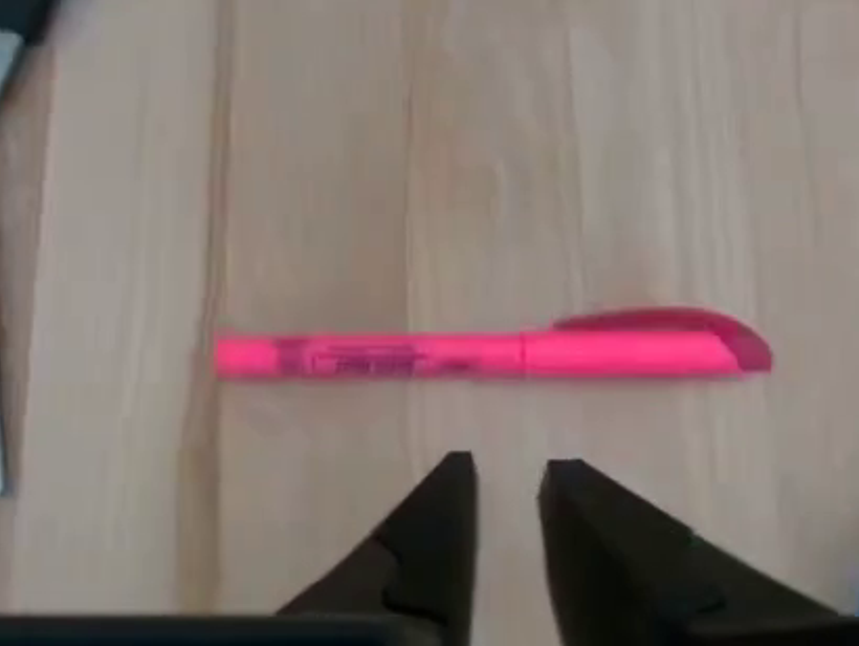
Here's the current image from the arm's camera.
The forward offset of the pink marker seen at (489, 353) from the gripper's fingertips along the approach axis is 2.7 in.
